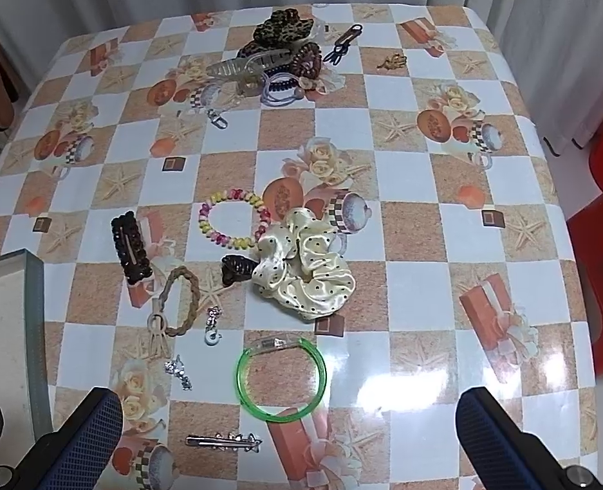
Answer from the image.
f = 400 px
foreground pick, the point at 123,207 vs the point at 490,432 ... The point at 490,432
depth of the point at 547,134 ... 1061 mm
depth reading for the point at 498,462 ... 80 mm
the point at 295,129 observed depth ... 442 mm
